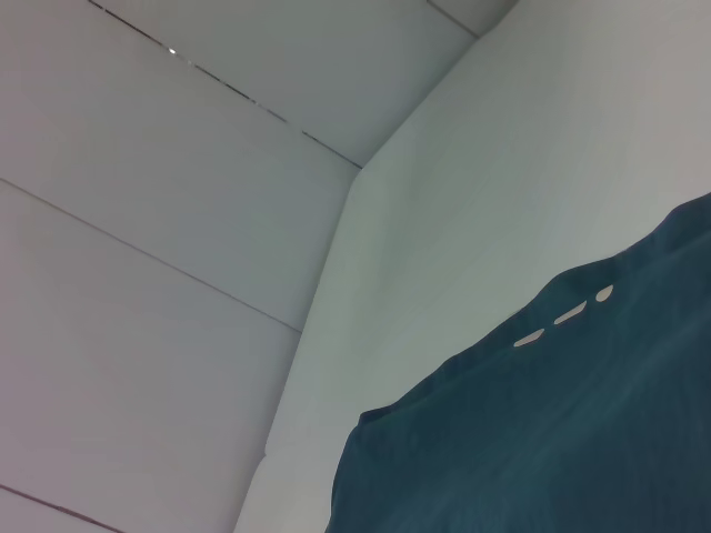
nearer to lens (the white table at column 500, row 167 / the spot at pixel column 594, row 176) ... The spot at pixel column 594, row 176
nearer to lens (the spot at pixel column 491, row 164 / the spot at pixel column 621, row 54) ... The spot at pixel column 621, row 54
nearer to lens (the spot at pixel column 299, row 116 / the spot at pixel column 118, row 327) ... The spot at pixel column 118, row 327
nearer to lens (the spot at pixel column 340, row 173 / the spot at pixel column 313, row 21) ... The spot at pixel column 313, row 21
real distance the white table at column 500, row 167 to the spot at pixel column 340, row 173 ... 59 centimetres
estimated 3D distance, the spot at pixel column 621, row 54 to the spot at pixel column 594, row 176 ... 14 centimetres
